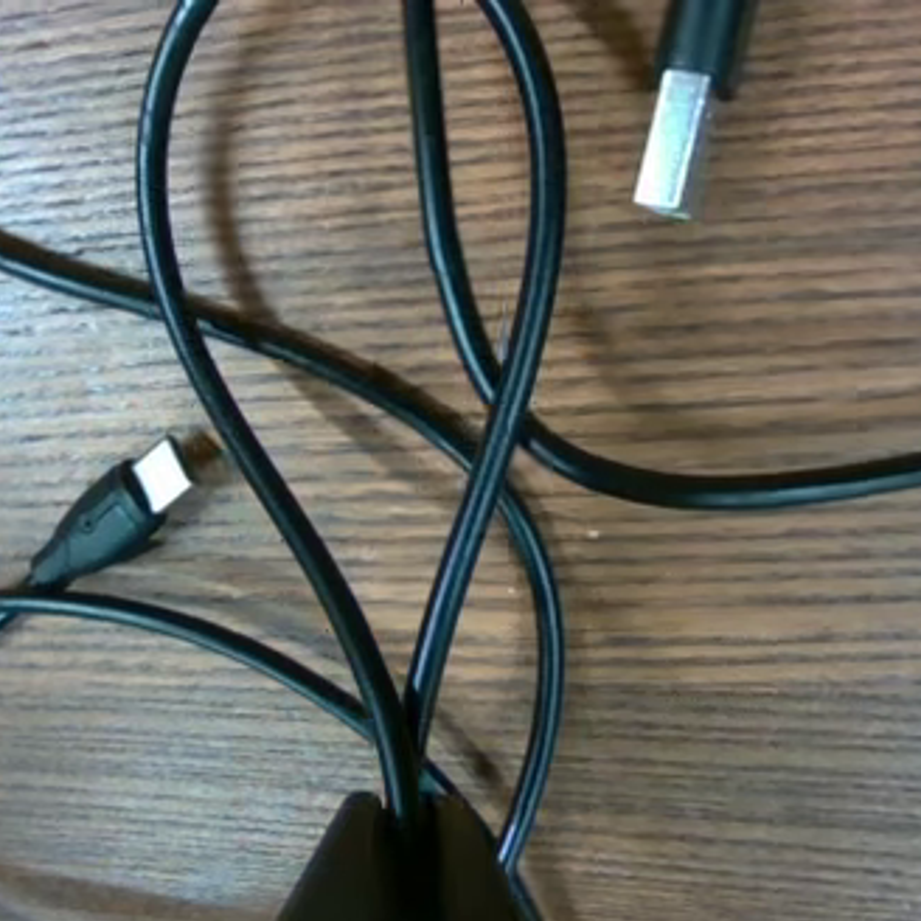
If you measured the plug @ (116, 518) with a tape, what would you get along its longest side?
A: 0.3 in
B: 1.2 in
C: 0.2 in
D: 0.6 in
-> B
